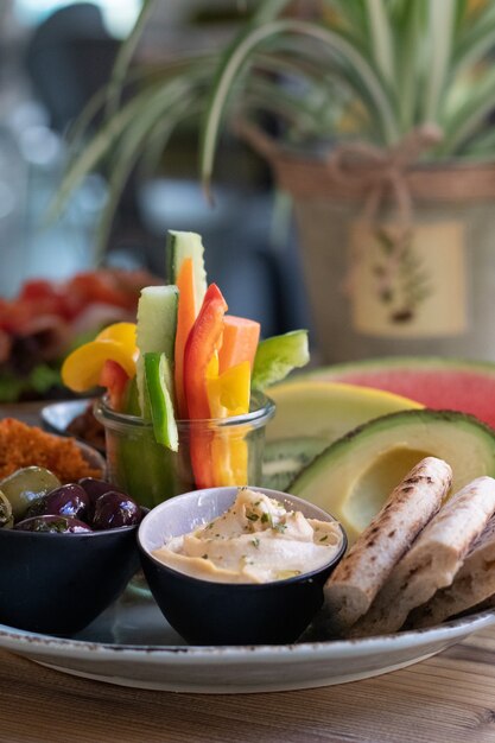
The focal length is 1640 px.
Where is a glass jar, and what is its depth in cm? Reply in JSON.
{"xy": [191, 458], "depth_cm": 76.6}
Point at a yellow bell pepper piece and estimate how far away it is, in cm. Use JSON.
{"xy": [229, 438], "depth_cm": 76.9}
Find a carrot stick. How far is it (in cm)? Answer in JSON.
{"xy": [184, 329], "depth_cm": 76.5}
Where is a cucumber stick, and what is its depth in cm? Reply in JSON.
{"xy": [156, 330], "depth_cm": 76.4}
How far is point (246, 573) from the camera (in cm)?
67.8
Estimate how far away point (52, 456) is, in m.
0.811
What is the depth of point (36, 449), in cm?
81.0
